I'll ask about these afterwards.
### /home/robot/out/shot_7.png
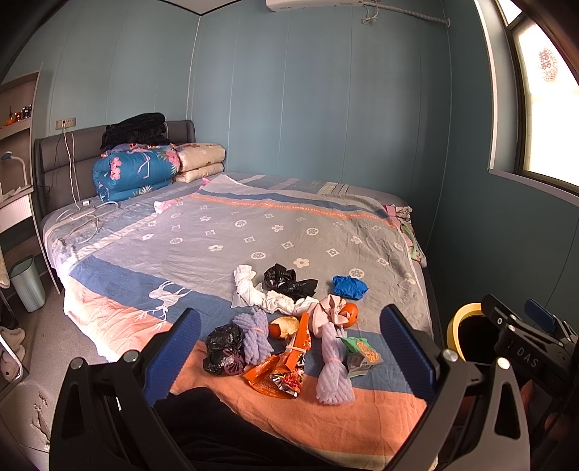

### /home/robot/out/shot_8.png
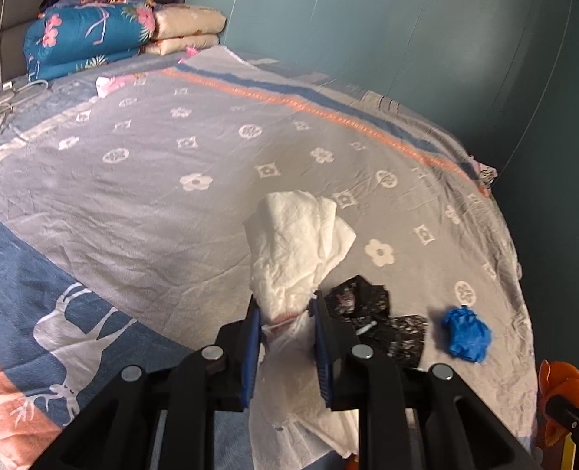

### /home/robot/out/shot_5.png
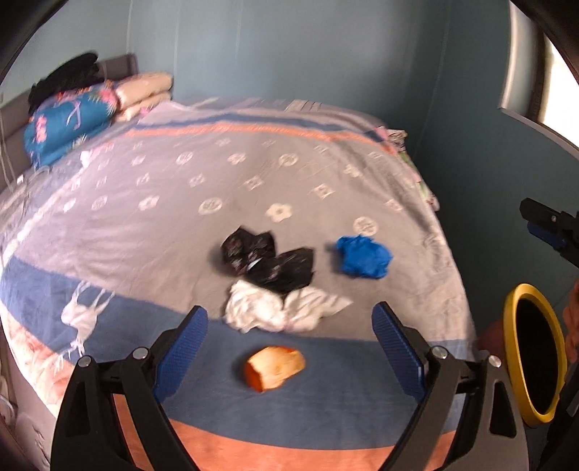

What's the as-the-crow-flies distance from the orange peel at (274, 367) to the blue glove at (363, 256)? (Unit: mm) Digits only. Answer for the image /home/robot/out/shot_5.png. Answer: 191
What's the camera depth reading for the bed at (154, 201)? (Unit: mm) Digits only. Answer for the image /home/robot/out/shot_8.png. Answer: 319
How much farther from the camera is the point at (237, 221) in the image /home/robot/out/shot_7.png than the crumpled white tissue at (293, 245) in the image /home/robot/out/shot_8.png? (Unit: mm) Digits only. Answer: 745
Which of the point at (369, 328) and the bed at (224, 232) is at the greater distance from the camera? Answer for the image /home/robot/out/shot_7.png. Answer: bed at (224, 232)
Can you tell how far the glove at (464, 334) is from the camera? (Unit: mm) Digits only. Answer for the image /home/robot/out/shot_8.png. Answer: 255
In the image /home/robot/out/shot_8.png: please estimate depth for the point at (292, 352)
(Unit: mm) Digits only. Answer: 97
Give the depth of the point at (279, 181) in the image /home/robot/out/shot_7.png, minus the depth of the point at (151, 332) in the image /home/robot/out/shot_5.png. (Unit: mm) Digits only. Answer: 1540
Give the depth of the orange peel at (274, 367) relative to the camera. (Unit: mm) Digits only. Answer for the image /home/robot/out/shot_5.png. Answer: 200
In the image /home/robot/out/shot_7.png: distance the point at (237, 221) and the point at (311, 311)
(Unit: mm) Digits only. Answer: 575
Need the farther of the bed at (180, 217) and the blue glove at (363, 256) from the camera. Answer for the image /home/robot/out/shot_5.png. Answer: bed
